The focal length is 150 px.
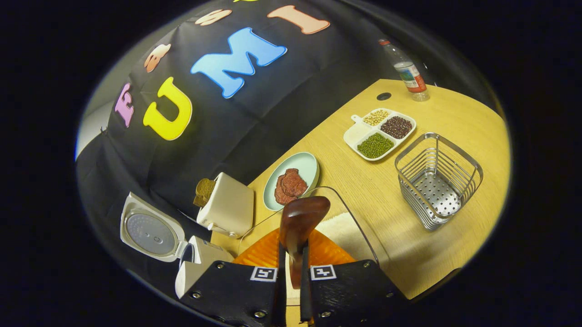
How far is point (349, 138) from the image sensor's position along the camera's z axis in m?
0.35

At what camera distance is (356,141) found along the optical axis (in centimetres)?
32.3

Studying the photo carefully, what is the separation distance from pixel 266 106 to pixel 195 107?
0.33 meters

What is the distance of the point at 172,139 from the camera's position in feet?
1.83

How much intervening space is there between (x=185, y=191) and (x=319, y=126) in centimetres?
91.3

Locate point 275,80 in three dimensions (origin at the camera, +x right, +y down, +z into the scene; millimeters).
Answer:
(-66, -380, 474)

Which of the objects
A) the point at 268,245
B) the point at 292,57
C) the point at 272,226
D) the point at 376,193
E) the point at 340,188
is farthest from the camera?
the point at 292,57

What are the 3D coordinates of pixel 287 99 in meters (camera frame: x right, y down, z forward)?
(-0.020, -0.302, 0.525)

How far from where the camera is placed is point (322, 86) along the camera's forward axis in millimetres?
495

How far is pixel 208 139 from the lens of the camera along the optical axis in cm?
59.6

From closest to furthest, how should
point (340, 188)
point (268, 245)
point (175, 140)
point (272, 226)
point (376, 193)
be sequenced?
point (268, 245) < point (376, 193) < point (340, 188) < point (272, 226) < point (175, 140)

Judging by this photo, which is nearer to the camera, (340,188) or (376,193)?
(376,193)

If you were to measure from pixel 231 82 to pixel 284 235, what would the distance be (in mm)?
620

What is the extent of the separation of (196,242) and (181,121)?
60.2 centimetres

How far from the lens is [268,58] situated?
1.362 ft

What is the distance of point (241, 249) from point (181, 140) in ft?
2.09

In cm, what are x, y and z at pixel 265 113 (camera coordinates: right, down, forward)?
(-10.8, -24.6, 55.5)

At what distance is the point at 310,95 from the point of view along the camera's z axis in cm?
51.8

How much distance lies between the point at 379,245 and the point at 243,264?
0.19 m

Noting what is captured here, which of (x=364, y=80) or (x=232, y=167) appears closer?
(x=364, y=80)

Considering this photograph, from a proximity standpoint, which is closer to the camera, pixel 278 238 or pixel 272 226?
pixel 278 238

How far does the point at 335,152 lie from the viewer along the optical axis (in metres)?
0.38

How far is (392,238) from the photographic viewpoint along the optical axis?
151mm
